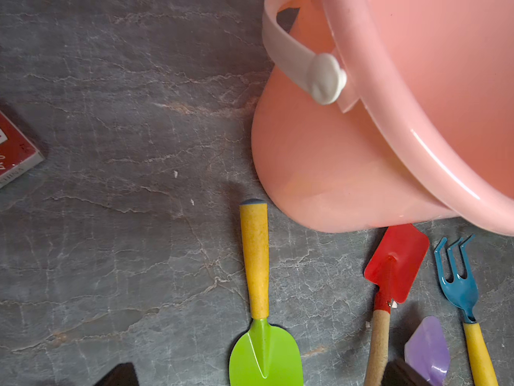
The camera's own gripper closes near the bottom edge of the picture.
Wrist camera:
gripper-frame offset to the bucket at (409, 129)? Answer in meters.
right by 0.056 m / up by 0.075 m / forward by 0.040 m
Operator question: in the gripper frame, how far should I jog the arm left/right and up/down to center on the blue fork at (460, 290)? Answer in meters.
right by 0.279 m / down by 0.147 m
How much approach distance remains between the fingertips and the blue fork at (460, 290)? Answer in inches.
8.7 in
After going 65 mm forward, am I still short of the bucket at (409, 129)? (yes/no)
no
